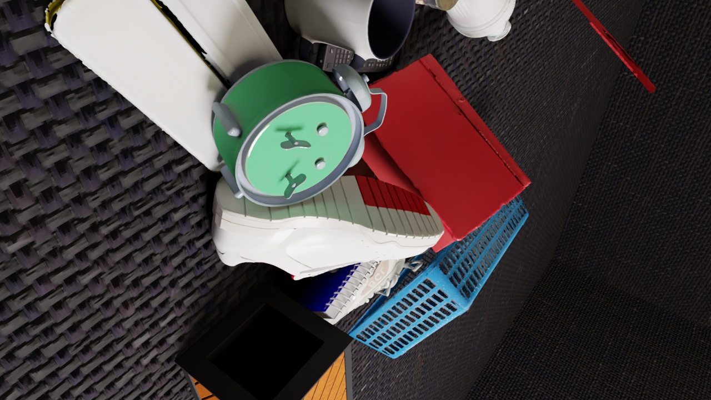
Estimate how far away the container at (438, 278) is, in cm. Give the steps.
Opposite edges: (349, 335), (529, 214)
Real size parallel to the image plane: about 37.8 cm
Size in the image = sqrt((529 - 349)^2 + (335 - 214)^2) = 217 px
Focal length: about 510 px
Depth = focal length * real size / size in the image = 510 * 37.8 / 217 = 88.8 cm
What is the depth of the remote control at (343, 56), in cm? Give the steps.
Opposite edges: (317, 54), (389, 68)
Real size parallel to the image plane: about 8.6 cm
Size in the image = sqrt((389 - 317)^2 + (68 - 54)^2) = 73 px
Depth = focal length * real size / size in the image = 510 * 8.6 / 73 = 60.1 cm
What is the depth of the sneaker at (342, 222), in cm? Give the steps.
Opposite edges: (212, 230), (443, 224)
Real size parallel to the image plane: about 24.3 cm
Size in the image = sqrt((443 - 212)^2 + (230 - 224)^2) = 231 px
Depth = focal length * real size / size in the image = 510 * 24.3 / 231 = 53.6 cm
